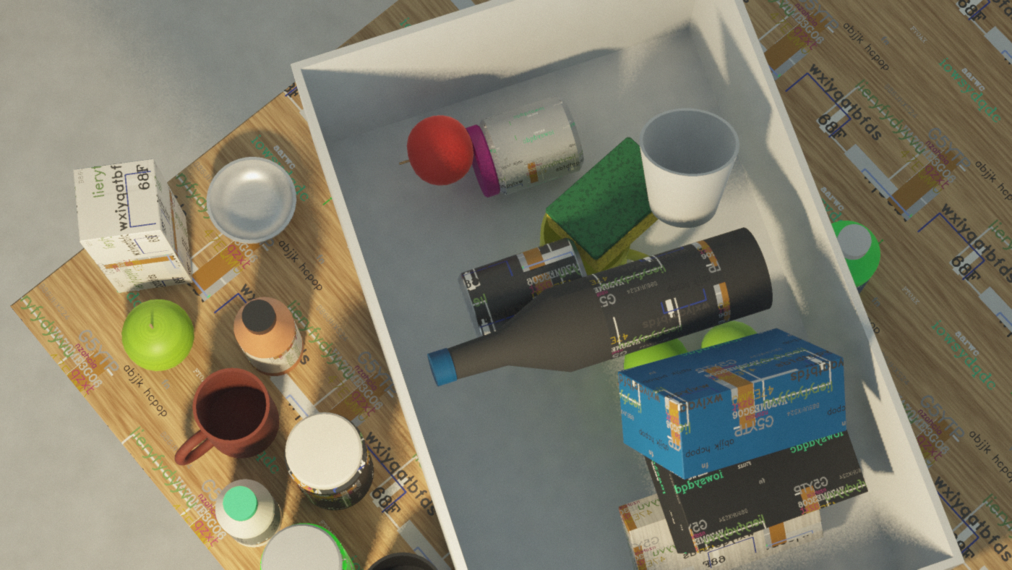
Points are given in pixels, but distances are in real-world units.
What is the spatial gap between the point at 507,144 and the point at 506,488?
326 millimetres

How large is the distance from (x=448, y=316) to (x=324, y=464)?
234 mm

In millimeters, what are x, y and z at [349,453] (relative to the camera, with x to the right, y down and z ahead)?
(-139, 149, 1775)

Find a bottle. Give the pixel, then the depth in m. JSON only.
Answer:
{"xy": [269, 336], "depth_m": 1.819}

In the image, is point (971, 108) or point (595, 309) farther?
point (971, 108)

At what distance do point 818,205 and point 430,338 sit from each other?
0.413 metres

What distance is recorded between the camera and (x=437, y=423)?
6.270 ft

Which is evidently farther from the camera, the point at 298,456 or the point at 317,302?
the point at 317,302

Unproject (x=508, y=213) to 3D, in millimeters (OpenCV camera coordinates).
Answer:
(2, -71, 1963)

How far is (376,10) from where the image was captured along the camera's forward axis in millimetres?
2888

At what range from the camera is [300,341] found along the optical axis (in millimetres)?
1901

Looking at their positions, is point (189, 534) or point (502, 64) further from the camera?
point (189, 534)

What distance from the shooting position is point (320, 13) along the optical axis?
2887mm

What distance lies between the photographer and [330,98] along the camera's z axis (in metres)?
1.863

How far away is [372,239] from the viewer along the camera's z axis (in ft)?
6.419

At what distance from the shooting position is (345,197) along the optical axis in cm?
196.7

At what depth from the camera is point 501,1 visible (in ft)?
5.858

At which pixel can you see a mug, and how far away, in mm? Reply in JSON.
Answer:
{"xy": [231, 417], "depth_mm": 1912}

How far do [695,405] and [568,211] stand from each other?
277 mm
